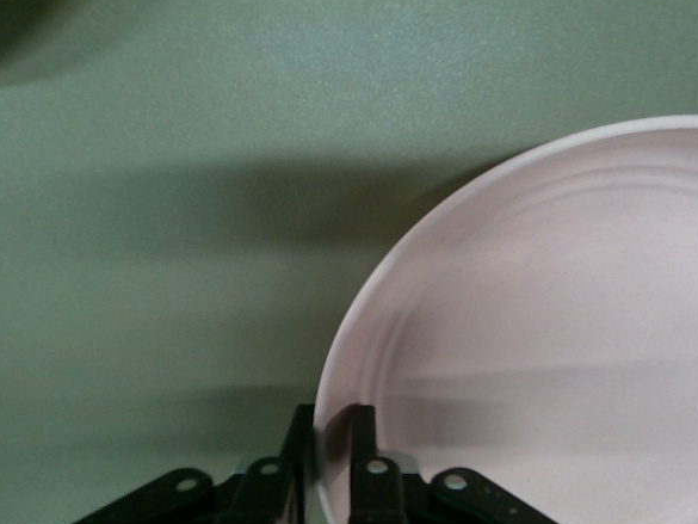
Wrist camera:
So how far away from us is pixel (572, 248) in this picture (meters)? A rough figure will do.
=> approximately 0.14 metres
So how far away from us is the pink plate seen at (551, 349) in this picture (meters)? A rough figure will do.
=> approximately 0.15 metres
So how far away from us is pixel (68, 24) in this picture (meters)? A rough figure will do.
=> approximately 0.13 metres
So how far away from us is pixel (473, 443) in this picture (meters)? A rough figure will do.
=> approximately 0.16 metres
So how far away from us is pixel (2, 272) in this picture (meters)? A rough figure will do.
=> approximately 0.16 metres
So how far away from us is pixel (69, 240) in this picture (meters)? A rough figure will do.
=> approximately 0.15 metres
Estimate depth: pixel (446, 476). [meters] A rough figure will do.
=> approximately 0.11 metres
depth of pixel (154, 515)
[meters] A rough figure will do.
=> approximately 0.10 metres
